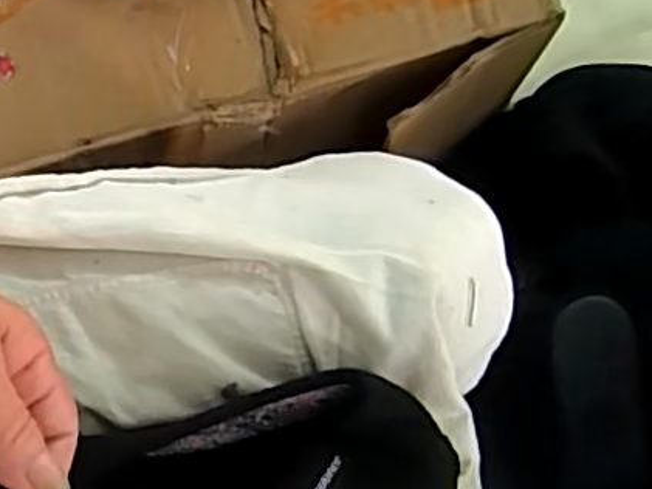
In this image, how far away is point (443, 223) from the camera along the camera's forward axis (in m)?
0.428

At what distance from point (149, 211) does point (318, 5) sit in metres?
0.278

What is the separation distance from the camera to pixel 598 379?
2.054ft

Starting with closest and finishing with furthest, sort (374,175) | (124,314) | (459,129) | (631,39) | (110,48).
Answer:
1. (124,314)
2. (374,175)
3. (110,48)
4. (459,129)
5. (631,39)

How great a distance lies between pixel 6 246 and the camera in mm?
372

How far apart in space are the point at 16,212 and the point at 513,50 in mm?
396

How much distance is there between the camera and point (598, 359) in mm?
624

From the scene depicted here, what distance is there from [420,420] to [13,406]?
6.77 inches

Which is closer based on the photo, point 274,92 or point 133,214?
point 133,214

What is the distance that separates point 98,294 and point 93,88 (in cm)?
24.0

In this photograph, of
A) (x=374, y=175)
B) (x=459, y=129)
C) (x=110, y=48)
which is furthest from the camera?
(x=459, y=129)

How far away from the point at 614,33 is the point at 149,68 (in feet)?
1.882

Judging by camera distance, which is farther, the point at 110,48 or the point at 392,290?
the point at 110,48

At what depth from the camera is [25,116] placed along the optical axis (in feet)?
1.868

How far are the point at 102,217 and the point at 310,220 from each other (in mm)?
91

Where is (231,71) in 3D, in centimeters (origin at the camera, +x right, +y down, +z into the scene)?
(-6.3, -11.3, 59.9)

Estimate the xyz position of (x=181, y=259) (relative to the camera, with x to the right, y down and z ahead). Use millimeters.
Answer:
(-62, 6, 381)

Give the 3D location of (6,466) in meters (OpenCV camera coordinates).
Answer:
(-0.113, 0.079, 0.304)

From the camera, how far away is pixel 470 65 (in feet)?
2.065

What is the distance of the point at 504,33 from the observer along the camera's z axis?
2.093 ft

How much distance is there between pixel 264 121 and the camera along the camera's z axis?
610 millimetres

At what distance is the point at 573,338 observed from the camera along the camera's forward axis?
62.2 centimetres

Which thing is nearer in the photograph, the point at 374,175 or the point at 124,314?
the point at 124,314
